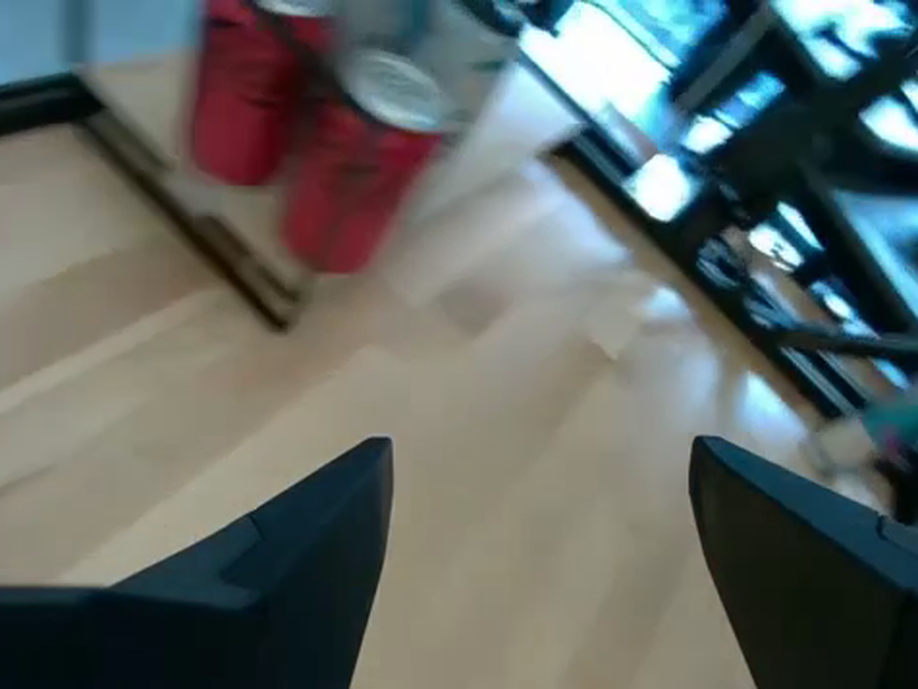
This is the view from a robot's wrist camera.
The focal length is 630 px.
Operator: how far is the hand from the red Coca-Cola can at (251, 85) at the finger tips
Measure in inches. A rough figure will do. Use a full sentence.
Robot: The gap from the gripper tips to the red Coca-Cola can at (251, 85) is around 12 in.
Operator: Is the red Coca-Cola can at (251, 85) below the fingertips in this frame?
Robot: No.
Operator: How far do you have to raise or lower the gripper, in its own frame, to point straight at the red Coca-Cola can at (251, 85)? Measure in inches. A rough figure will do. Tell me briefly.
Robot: Move 3 in up.
